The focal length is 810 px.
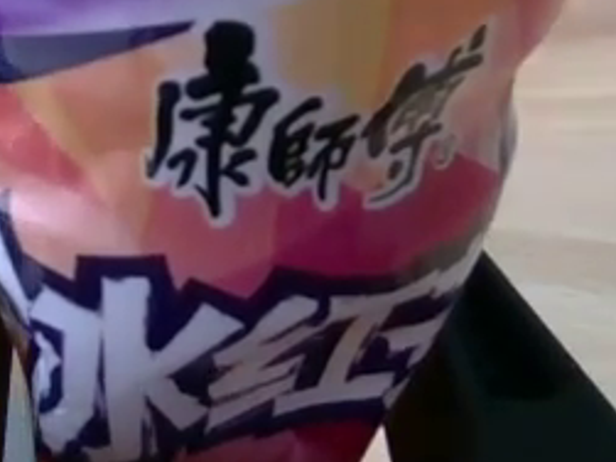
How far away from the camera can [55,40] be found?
55mm

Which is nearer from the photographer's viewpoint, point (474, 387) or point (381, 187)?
point (381, 187)

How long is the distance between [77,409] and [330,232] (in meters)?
0.03

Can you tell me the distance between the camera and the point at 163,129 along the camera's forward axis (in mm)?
59

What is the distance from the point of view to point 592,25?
63.8 centimetres

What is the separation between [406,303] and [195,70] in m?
0.03

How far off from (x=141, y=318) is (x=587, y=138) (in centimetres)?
48.2

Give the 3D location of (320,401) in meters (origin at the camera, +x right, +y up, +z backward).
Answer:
(0.001, -0.017, -0.081)

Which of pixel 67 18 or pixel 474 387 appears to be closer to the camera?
pixel 67 18

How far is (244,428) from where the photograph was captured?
80mm

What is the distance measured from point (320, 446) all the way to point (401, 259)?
0.079 ft

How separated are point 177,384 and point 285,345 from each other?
0.01 metres

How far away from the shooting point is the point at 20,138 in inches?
2.36

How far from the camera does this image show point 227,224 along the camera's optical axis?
65 millimetres

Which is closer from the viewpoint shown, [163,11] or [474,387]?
[163,11]

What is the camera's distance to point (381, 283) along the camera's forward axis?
0.07 metres

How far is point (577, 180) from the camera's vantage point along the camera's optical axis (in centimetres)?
48.3

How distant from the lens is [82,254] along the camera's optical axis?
65 millimetres

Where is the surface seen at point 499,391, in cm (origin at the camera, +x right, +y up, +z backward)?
(1.9, -1.7, -9.0)

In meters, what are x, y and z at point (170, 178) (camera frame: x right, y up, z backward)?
(-0.011, 0.004, -0.061)
